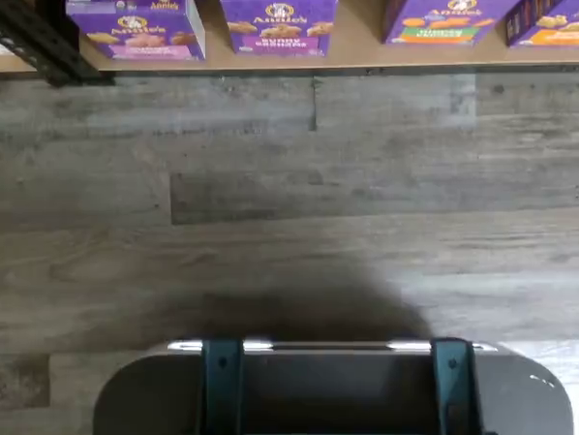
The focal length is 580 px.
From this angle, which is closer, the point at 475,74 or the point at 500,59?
the point at 500,59

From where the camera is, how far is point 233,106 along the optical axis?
37.83 inches

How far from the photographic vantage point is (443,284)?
943 millimetres

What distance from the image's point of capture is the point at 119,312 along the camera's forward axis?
3.091 feet

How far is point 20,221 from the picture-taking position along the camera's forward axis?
37.42 inches

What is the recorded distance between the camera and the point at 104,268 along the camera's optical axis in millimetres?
946

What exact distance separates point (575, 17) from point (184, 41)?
51.0 cm

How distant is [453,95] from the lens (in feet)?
3.156

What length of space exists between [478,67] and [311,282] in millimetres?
443

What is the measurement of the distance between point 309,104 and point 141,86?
10.79 inches

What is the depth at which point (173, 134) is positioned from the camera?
958 mm

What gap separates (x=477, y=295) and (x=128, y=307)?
1.854ft

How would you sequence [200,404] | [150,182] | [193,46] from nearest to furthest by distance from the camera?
[200,404], [193,46], [150,182]

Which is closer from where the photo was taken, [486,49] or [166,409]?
[166,409]

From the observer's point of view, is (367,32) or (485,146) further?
(485,146)

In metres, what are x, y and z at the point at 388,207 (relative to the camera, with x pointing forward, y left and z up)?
(0.949, -0.162, 0.016)

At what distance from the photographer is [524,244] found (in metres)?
0.948

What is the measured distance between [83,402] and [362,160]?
59.1 cm

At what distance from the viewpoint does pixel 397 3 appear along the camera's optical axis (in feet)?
2.549

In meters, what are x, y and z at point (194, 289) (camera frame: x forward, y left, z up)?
(0.943, 0.154, -0.116)

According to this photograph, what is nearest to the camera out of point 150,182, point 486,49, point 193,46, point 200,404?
point 200,404

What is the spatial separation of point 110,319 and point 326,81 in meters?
0.519

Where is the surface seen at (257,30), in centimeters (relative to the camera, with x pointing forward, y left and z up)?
(78.7, 4.3, 24.8)
